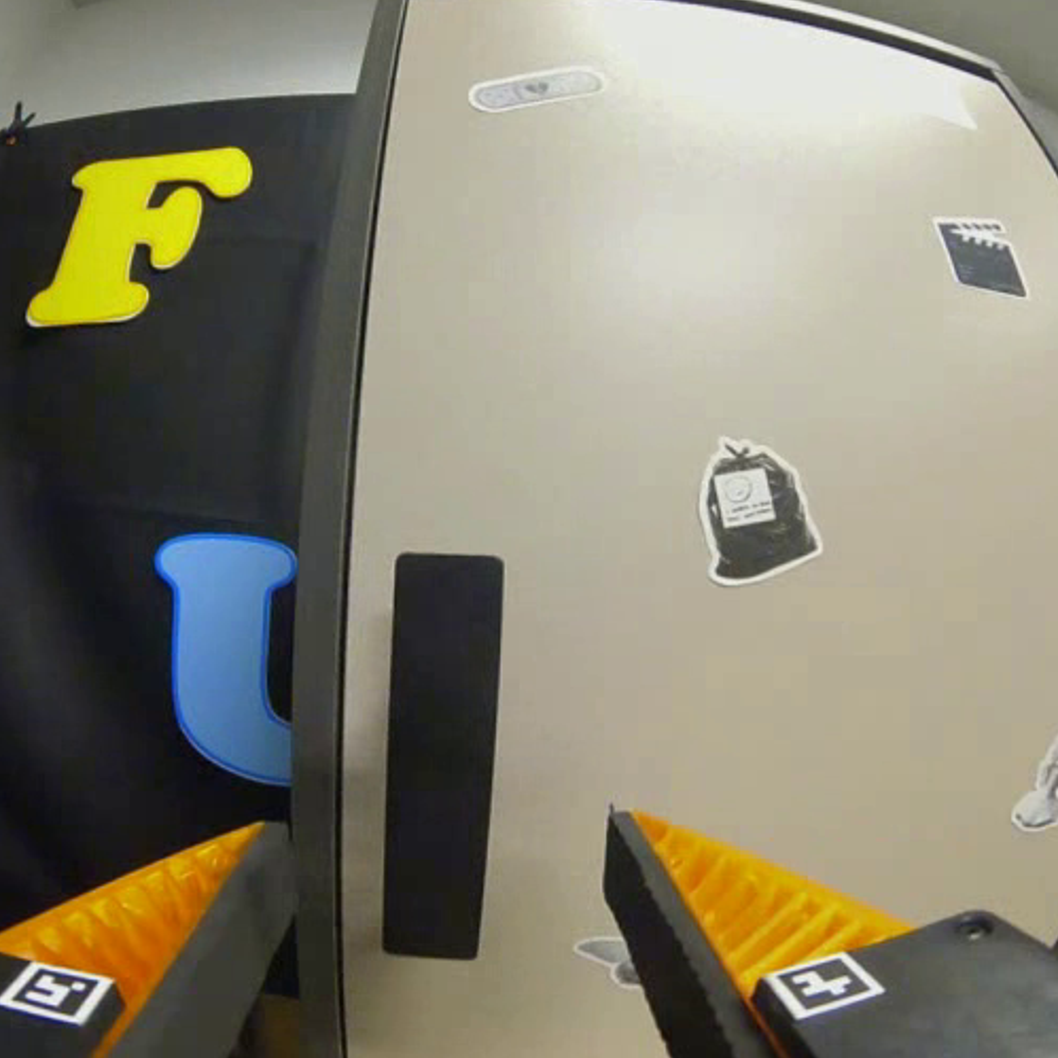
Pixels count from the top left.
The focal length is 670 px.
the black vertical handle at <442, 757> - width: 1.4in
depth reading for the black vertical handle at <442, 757>: 7.8in
